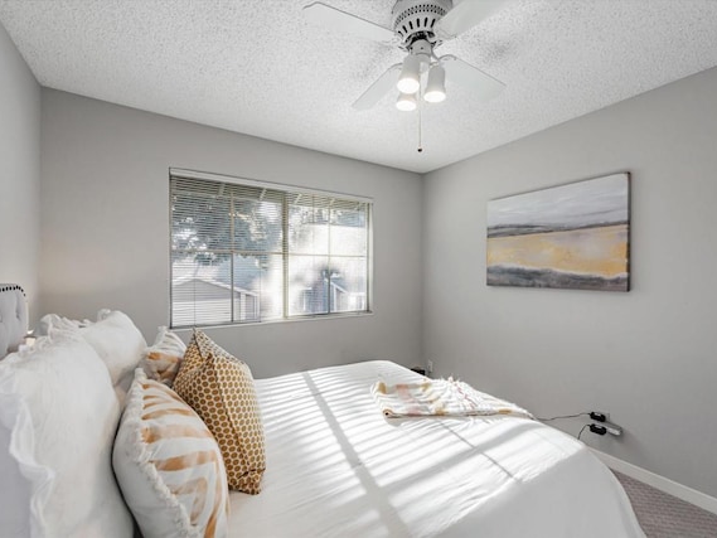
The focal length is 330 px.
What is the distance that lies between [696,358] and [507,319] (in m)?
1.27

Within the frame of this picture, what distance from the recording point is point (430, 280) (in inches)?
155

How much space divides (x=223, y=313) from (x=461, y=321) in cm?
237

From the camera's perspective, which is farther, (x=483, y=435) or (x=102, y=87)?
(x=102, y=87)

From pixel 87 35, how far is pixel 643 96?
3371 mm

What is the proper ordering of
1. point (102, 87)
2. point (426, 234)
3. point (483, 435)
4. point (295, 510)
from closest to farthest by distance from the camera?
point (295, 510) < point (483, 435) < point (102, 87) < point (426, 234)

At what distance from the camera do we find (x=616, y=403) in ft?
7.80

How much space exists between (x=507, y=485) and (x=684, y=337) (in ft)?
6.03

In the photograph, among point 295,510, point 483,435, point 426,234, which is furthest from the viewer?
point 426,234

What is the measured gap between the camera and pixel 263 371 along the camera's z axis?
3012 millimetres

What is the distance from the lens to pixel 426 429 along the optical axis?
60.8 inches

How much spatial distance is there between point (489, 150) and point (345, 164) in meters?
1.44

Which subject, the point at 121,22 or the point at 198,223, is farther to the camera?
the point at 198,223

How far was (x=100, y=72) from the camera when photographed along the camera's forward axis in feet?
6.65

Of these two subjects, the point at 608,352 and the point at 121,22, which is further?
the point at 608,352

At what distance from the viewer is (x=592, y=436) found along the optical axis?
8.23 ft

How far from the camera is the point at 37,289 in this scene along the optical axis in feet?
7.05

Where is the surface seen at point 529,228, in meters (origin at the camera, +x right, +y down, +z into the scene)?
(1.49, -0.35, 2.89)

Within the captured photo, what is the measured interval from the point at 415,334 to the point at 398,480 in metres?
2.86

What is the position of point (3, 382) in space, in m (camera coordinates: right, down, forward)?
(-0.60, 0.19, 0.56)

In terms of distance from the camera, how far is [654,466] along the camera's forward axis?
7.20 ft

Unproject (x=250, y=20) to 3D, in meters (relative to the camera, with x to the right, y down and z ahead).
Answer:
(-0.53, -1.20, 1.61)

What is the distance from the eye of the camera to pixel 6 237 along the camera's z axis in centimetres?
170
